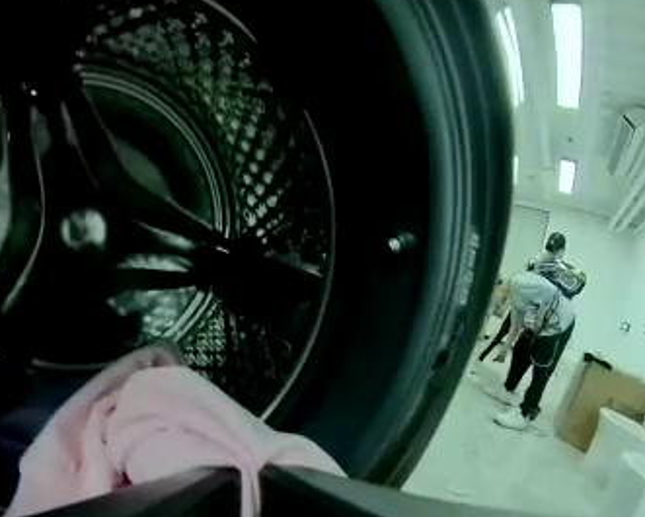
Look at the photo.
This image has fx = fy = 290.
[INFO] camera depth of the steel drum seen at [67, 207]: 35 centimetres.
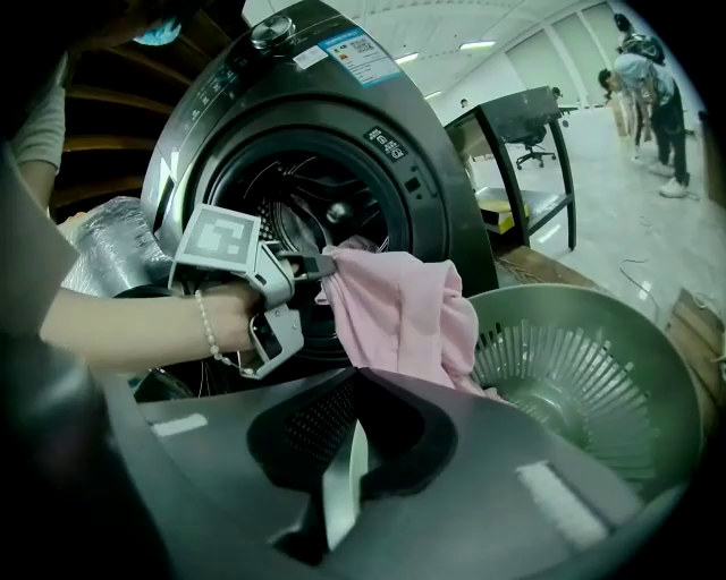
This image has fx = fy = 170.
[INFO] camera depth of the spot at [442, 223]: 23 centimetres.
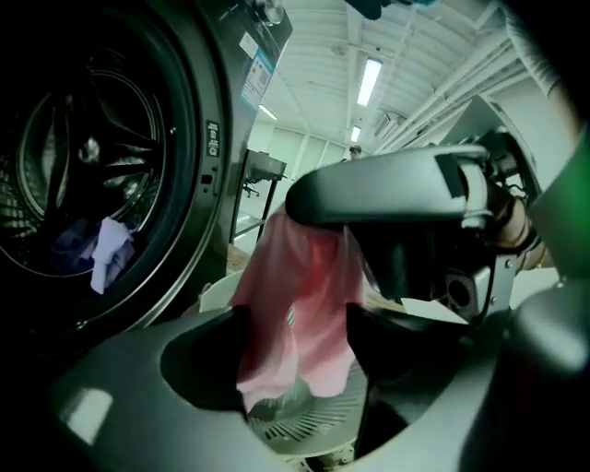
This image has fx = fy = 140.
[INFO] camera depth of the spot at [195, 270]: 25 centimetres.
